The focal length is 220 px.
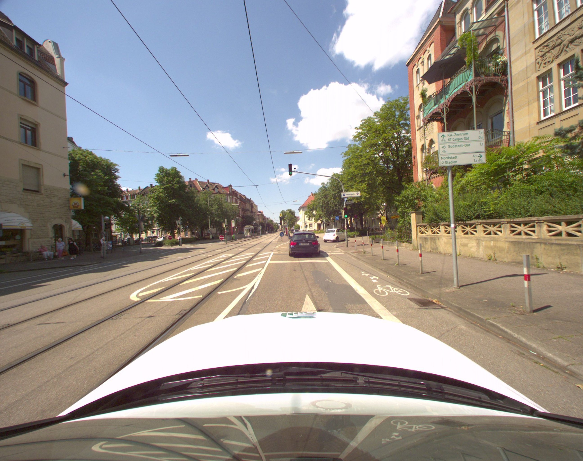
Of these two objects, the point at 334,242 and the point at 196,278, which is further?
the point at 334,242

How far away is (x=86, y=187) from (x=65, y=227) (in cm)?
932

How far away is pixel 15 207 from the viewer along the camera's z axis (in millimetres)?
15501

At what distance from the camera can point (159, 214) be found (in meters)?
35.2

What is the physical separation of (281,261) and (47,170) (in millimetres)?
21768

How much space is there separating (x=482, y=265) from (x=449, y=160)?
398cm

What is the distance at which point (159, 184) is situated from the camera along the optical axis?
37441mm

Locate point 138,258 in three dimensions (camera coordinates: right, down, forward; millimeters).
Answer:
(-12608, 2280, 17471)

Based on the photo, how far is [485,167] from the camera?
334 inches

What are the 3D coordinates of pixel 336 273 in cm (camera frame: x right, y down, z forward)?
(139, 150, 746)

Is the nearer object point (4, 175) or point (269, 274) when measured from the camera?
point (269, 274)

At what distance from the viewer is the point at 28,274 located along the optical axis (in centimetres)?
1142

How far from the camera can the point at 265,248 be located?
18.5 m

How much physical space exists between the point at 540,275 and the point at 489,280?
126 centimetres

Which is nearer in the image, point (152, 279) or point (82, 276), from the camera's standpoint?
point (152, 279)

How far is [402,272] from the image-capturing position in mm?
6814

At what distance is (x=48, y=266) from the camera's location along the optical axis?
1324cm

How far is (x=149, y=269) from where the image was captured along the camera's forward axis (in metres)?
10.1

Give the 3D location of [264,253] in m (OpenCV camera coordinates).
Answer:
(-2.02, 1.58, 14.16)

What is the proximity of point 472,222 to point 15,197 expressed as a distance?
90.5 ft

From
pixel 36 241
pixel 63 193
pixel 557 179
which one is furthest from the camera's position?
pixel 63 193

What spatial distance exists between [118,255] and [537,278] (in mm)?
25803

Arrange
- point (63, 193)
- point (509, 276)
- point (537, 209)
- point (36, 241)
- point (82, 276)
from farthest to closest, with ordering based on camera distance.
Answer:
point (63, 193)
point (36, 241)
point (82, 276)
point (537, 209)
point (509, 276)
